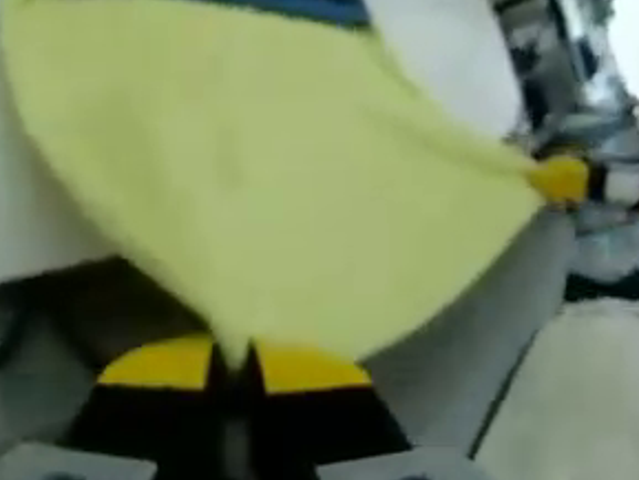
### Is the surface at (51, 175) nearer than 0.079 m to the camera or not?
No

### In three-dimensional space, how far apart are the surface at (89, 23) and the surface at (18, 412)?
About 0.186 m

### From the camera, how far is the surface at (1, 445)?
About 0.164 m

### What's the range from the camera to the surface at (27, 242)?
About 0.185 m

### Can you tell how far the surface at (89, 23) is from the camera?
About 0.180 m

